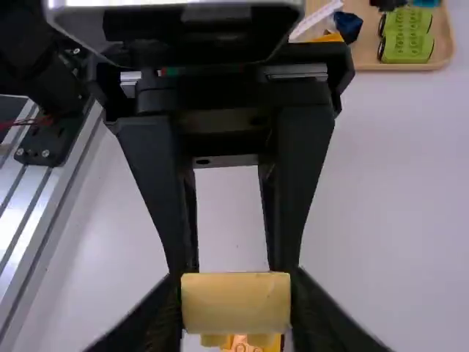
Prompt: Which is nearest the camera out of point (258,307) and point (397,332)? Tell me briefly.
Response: Should be point (258,307).

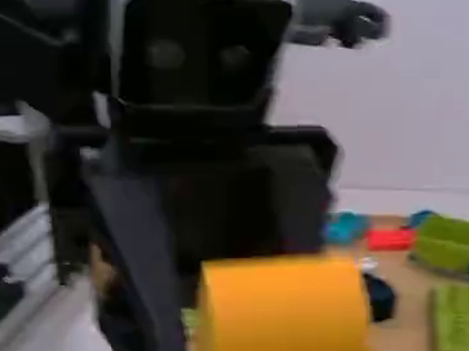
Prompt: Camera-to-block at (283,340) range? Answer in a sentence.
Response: Its depth is about 9 centimetres.

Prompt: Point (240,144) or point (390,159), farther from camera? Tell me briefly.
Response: Looks like point (390,159).

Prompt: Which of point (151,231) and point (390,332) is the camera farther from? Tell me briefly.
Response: Farther: point (390,332)

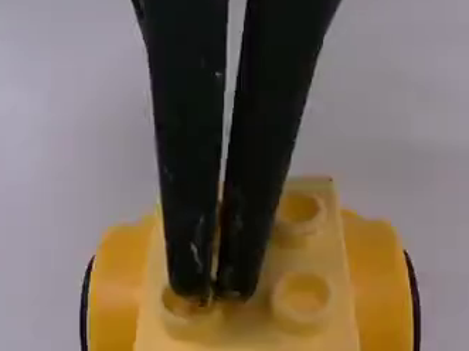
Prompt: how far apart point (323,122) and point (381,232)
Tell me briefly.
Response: Around 9 centimetres.

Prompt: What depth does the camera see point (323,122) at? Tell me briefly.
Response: About 18 centimetres.

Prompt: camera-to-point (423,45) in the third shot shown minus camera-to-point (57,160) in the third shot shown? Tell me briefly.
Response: 4 centimetres, approximately.

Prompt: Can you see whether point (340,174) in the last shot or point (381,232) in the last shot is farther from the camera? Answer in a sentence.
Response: Point (340,174) in the last shot is the more distant one.

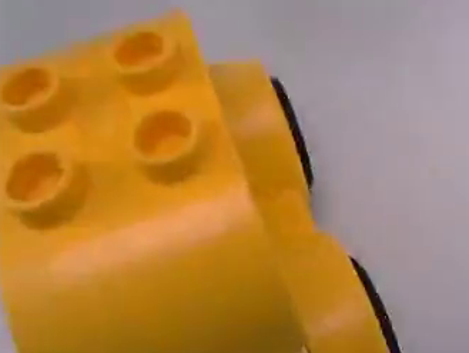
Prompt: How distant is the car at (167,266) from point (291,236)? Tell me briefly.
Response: Roughly 3 centimetres.

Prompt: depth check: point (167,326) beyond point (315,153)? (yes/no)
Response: No.

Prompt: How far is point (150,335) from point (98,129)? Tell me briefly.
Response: Somewhere around 3 centimetres.

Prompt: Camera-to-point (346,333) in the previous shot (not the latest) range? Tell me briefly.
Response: Depth: 7 centimetres.

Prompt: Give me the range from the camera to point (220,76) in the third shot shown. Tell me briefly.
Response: About 6 centimetres.

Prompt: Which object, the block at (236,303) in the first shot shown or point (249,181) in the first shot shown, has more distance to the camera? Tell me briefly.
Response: Probably point (249,181) in the first shot shown.

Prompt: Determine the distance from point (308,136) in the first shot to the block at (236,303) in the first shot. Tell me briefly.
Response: Roughly 6 centimetres in a straight line.

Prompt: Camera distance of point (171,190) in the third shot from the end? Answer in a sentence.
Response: It's roughly 16 centimetres from the lens.

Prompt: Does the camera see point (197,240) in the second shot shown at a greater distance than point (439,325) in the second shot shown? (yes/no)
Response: No.

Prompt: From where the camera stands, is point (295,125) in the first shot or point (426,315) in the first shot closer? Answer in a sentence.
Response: It's point (295,125) in the first shot.

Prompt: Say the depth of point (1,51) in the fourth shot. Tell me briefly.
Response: 19 centimetres from the camera.

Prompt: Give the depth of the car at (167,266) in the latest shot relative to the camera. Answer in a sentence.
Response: That's 7 centimetres.

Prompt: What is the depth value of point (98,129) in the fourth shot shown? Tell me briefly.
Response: Looks like 8 centimetres.

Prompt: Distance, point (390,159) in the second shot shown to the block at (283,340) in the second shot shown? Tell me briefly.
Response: About 71 centimetres.

